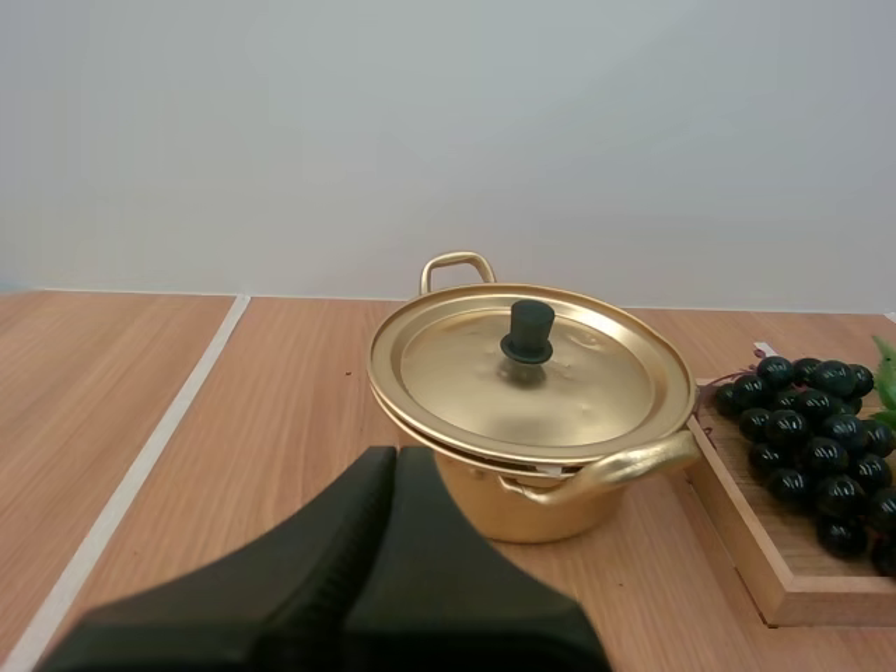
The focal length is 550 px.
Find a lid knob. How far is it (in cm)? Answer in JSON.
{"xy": [527, 346], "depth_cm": 28.3}
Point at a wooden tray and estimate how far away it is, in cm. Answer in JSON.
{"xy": [798, 584], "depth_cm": 23.7}
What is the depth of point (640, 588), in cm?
25.9
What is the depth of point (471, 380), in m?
0.27
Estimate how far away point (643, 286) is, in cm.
50.3
